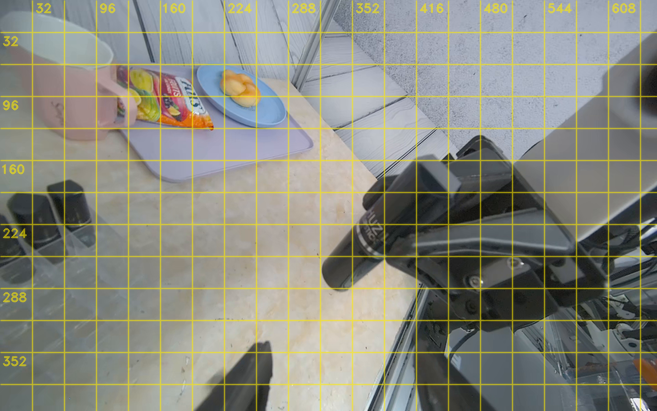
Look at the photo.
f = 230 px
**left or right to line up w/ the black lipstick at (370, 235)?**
Right.

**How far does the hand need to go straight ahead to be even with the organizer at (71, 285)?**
11.4cm.

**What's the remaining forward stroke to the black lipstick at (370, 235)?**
2.1cm.

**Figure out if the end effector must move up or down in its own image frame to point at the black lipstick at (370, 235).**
Up.

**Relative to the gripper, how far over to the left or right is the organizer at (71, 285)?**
Left 26.5cm.

